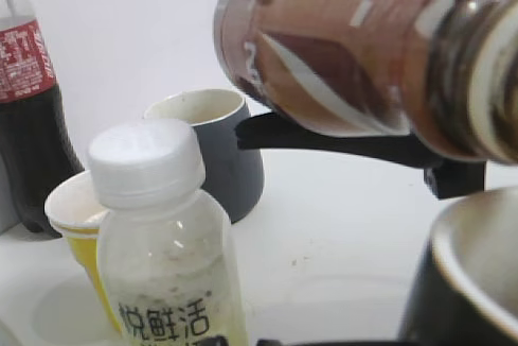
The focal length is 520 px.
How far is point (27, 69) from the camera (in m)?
0.37
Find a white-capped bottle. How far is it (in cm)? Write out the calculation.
Pixel: (167, 276)
Edge pixels: (100, 278), (233, 245)
Size in pixels = sqrt((233 - 100)^2 + (278 - 245)^2) = 137 px
Real size ≈ 5.2 cm
Distance from the camera = focal length * real size / size in pixels = 520 * 5.2 / 137 = 19.7 cm
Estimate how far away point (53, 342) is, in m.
0.31
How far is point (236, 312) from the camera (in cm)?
21.5
